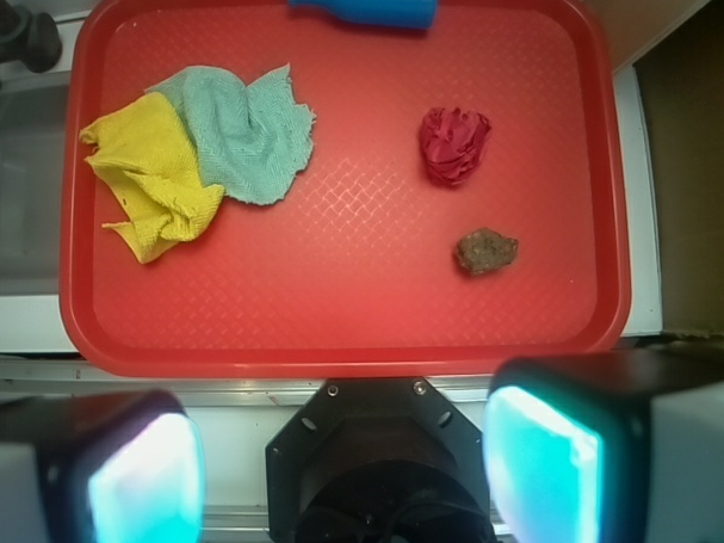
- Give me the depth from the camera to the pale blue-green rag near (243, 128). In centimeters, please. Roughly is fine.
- Looks like 27 centimeters.
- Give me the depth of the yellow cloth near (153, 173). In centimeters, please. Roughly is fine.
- Looks like 25 centimeters.
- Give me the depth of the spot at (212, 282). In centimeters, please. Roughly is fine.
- Looks like 28 centimeters.
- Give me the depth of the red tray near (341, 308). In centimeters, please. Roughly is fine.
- Looks like 28 centimeters.
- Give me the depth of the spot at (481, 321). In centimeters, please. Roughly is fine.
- Looks like 29 centimeters.
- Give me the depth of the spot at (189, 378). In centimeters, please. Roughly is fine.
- Looks like 28 centimeters.
